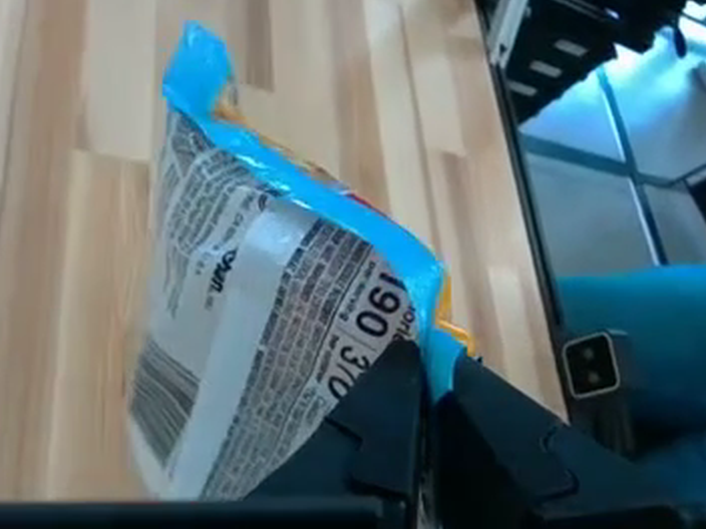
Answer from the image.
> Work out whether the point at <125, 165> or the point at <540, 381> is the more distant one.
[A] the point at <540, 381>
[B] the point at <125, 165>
A
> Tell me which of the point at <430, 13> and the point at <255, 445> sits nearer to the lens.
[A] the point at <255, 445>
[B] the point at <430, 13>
A
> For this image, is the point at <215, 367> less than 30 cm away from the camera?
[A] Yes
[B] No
A
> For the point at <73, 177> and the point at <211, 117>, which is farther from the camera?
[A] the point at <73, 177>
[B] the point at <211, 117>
A
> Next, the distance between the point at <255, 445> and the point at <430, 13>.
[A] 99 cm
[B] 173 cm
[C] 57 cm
C
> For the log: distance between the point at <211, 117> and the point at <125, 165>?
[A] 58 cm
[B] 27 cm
B
